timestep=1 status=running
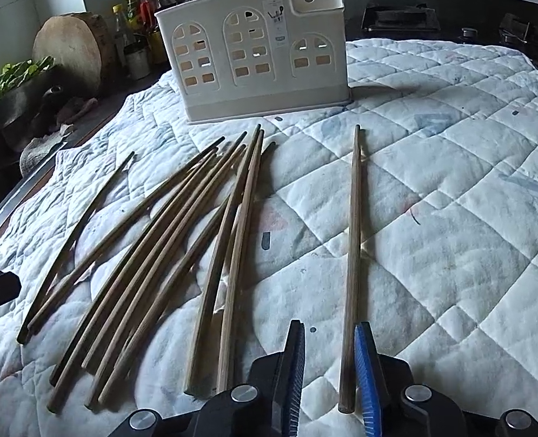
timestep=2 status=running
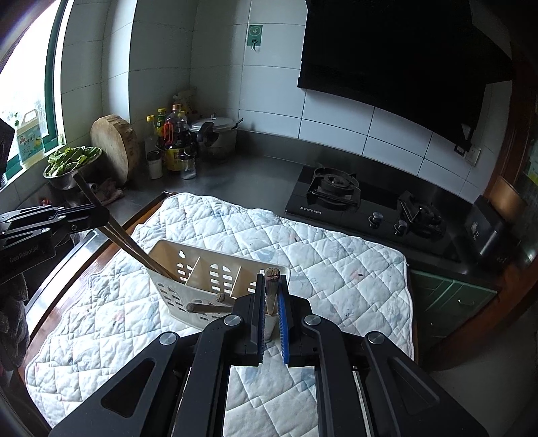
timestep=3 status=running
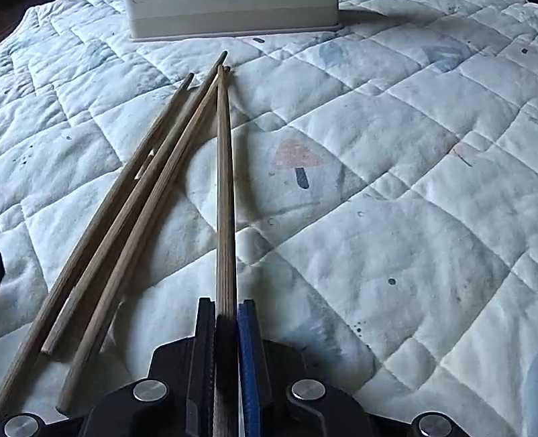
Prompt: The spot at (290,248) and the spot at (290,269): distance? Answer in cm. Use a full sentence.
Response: distance from the spot at (290,248) to the spot at (290,269) is roughly 1.1 cm

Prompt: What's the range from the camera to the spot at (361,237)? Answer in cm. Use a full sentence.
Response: The estimated depth of the spot at (361,237) from the camera is 17.0 cm.

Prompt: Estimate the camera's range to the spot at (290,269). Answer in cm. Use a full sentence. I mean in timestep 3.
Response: The distance between the lens and the spot at (290,269) is 15.9 cm.

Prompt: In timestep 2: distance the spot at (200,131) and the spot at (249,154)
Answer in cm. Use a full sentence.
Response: distance from the spot at (200,131) to the spot at (249,154) is roughly 32.7 cm

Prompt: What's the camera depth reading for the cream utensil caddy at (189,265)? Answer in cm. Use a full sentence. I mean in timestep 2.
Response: The cream utensil caddy at (189,265) lies at roughly 29.8 cm from the camera.

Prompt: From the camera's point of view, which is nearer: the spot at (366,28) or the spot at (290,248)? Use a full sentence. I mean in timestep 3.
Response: Of the spot at (366,28) and the spot at (290,248), the lower depth value goes to the spot at (290,248).

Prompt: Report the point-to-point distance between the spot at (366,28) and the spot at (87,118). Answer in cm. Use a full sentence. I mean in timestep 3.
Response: The direct distance between the spot at (366,28) and the spot at (87,118) works out to 24.8 cm.

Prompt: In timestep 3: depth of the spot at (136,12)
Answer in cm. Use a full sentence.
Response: Seen from the camera, the spot at (136,12) lies at a depth of 31.4 cm.

